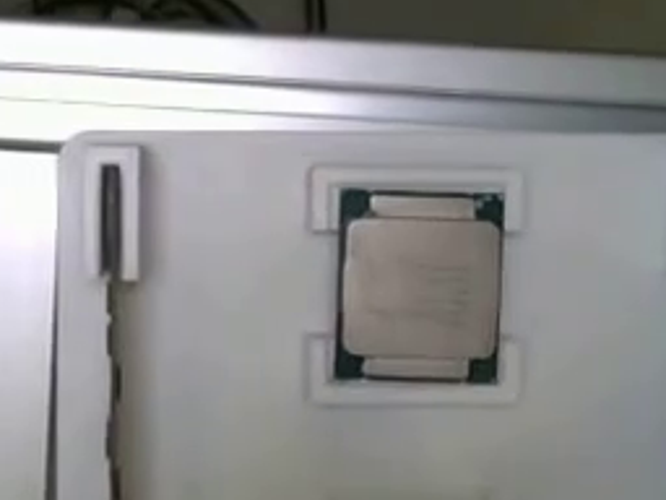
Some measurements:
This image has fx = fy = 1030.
Input: Need depth of the white holder tray located at column 212, row 342 from the camera. Measure in millimeters. Format: JSON
Output: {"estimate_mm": 290}
Input: Please report the distance between the lens and the CPU chip located at column 420, row 285. Measure in millimeters. Format: JSON
Output: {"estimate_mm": 285}
Input: i need the depth for the surface at column 92, row 160
Measure in millimeters. Format: JSON
Output: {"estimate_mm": 261}
Input: Depth reading at the surface at column 495, row 87? Measure in millimeters. Format: JSON
Output: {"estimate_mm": 306}
Input: What's the distance from my viewpoint to the surface at column 175, row 191? Measure in millimeters. Format: JSON
Output: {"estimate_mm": 286}
